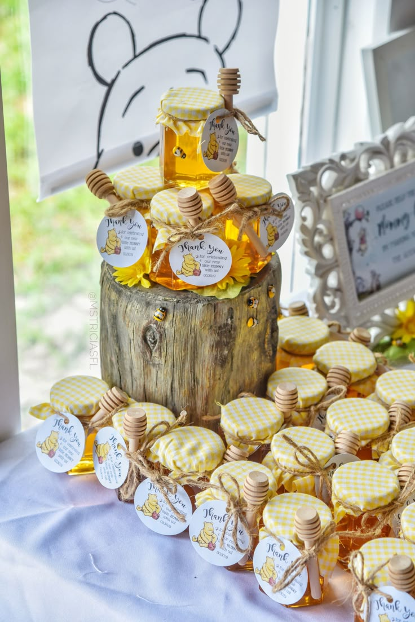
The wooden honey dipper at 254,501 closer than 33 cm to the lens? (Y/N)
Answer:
N
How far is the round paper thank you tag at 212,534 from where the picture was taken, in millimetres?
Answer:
795 mm
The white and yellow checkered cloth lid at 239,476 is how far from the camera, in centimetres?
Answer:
80.6 cm
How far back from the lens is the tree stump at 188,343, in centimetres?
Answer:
85.5 cm
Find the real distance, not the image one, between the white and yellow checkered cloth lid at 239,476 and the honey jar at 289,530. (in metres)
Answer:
0.066 m
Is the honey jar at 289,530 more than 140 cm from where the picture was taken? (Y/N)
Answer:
N
